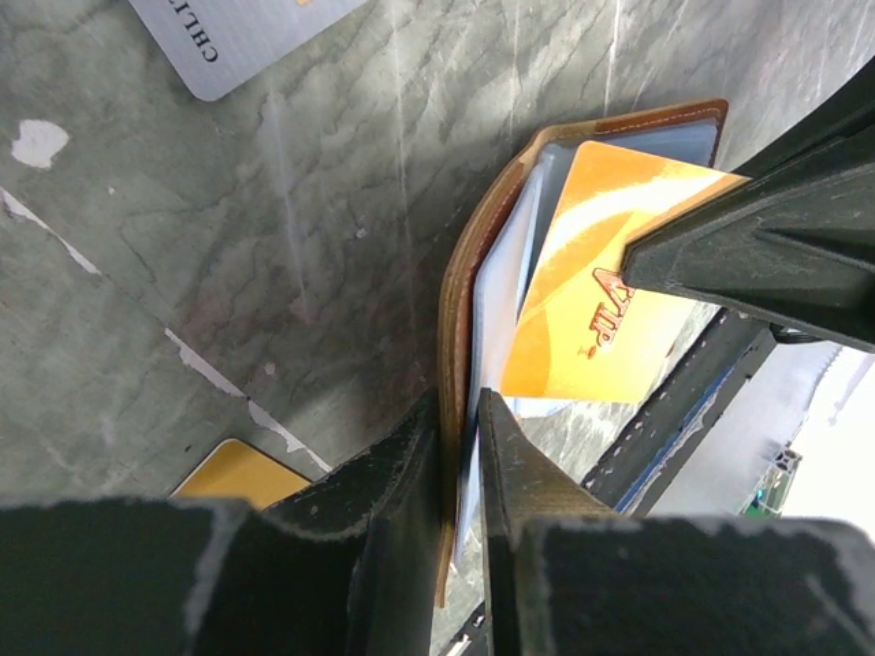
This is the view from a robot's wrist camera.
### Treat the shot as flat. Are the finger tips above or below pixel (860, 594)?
Above.

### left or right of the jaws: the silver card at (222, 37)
Left.

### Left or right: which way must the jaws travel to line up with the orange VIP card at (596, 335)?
Right.

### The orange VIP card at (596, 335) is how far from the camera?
18.4 cm.

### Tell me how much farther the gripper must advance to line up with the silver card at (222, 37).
1.3 cm.

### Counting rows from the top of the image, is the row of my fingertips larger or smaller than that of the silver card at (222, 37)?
Larger.

